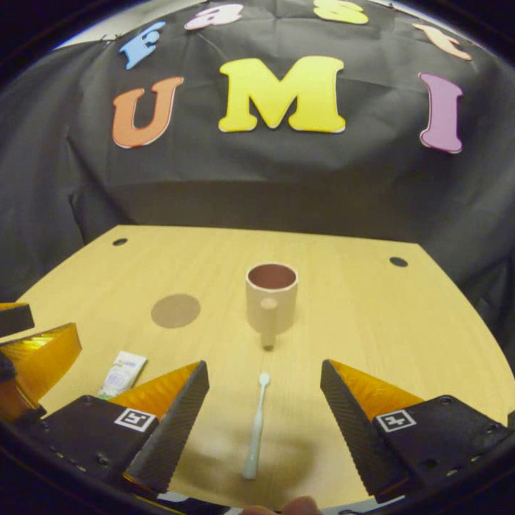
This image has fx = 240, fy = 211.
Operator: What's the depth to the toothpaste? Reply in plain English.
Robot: Its depth is about 11.2 inches.
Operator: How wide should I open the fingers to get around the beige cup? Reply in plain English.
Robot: Around 2.6 inches across.
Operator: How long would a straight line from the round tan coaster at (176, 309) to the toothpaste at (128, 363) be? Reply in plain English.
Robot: About 6.2 inches.
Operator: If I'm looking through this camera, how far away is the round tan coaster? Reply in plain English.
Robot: The depth is 16.4 inches.
